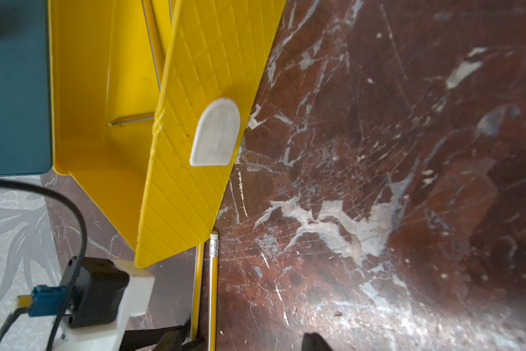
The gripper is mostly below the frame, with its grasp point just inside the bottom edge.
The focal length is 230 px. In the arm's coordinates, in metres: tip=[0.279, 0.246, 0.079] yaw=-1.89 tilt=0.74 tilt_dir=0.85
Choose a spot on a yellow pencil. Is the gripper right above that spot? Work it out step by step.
Yellow pencil: at (194, 327)
Where the gripper would land: (314, 275)
Error right in the picture ≈ -0.117 m
Error up in the picture ≈ -0.088 m
Picture right, in the arm's axes = (cos(yaw), sin(yaw)) = (cos(-1.89), sin(-1.89)) = (-0.314, -0.949)
Picture up, in the arm's axes = (-sin(yaw), cos(yaw)) = (0.949, -0.314)
Move = error right × picture right + error up × picture up = -0.117 × (-0.314, -0.949) + (-0.088) × (0.949, -0.314) = (-0.047, 0.139) m
Goal = tip + move = (0.279, 0.246) + (-0.047, 0.139) = (0.232, 0.385) m
Distance to move = √((-0.047)² + 0.139²) = 0.147 m
Lined up (within 0.02 m)? 0.147 ≥ 0.02, so no
